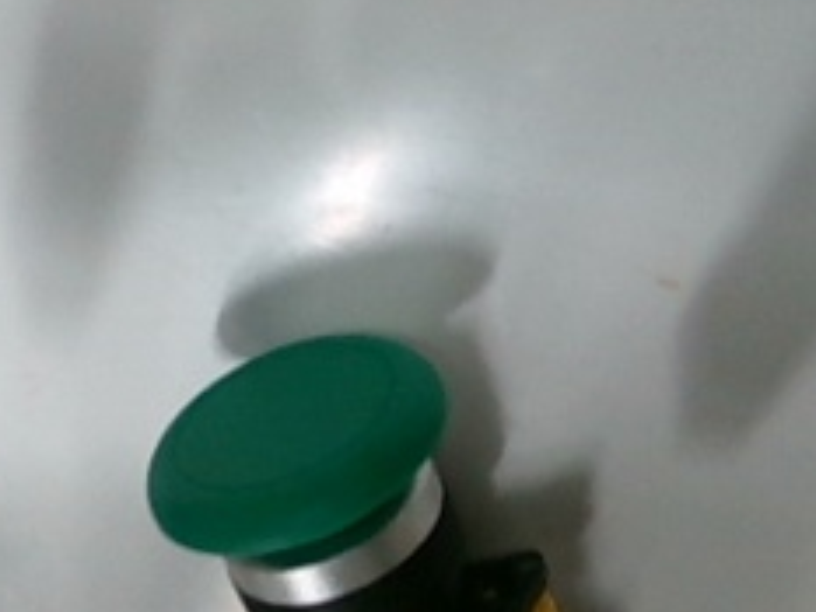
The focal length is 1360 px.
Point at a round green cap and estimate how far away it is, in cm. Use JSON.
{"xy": [306, 445], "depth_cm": 16.8}
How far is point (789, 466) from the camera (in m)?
0.188
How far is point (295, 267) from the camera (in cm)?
19.2
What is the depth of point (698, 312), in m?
0.183
